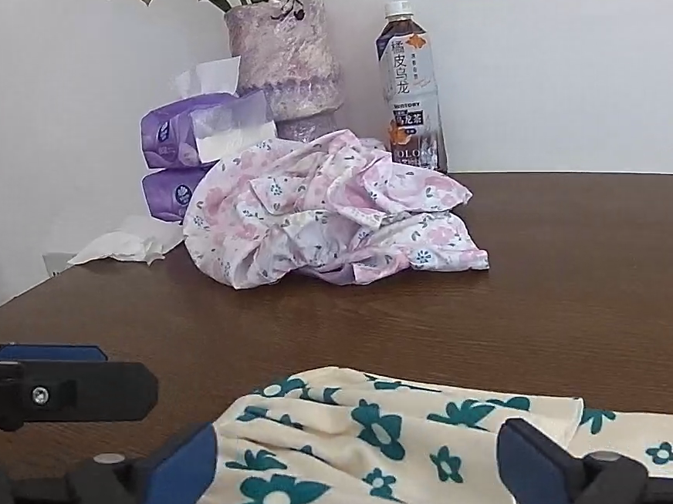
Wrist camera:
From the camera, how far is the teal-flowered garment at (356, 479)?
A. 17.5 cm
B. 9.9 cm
A. 17.5 cm
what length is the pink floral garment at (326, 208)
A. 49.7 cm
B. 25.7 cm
B. 25.7 cm
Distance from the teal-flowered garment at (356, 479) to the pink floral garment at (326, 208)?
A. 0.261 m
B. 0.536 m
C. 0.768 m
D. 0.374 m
A. 0.261 m
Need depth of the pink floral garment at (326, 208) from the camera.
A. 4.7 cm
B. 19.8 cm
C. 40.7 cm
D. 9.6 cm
C. 40.7 cm
